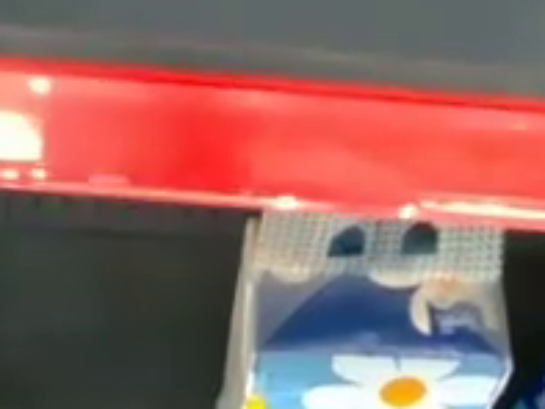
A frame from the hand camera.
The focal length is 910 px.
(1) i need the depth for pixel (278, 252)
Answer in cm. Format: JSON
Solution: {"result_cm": 51.3}
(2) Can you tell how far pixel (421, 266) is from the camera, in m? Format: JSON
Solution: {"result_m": 0.518}
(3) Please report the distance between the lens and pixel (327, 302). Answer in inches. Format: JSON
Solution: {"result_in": 19.6}
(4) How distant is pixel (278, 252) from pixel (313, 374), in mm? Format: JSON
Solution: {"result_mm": 70}
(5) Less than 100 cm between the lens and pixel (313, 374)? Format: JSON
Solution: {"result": true}
